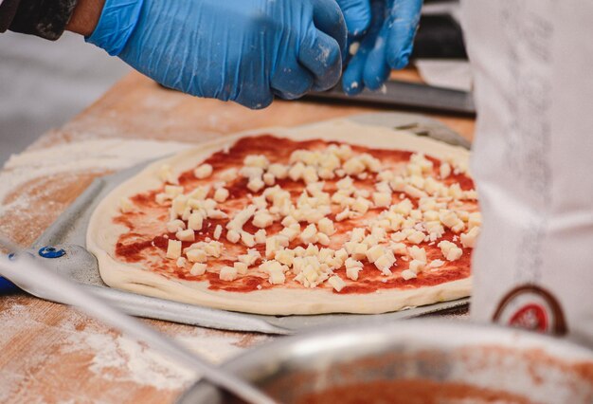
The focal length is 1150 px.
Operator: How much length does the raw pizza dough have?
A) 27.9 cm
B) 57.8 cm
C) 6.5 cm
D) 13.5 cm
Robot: A)
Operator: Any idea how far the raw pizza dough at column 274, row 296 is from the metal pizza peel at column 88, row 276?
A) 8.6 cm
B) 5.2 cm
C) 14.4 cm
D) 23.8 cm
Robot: C)
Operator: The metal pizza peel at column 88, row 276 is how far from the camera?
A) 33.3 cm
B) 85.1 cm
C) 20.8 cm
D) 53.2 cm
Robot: B)
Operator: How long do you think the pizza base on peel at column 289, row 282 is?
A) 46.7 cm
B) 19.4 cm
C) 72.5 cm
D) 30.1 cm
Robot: D)
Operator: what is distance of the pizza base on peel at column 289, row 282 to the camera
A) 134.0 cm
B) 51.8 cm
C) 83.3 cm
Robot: C)
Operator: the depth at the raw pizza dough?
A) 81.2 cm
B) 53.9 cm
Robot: A)
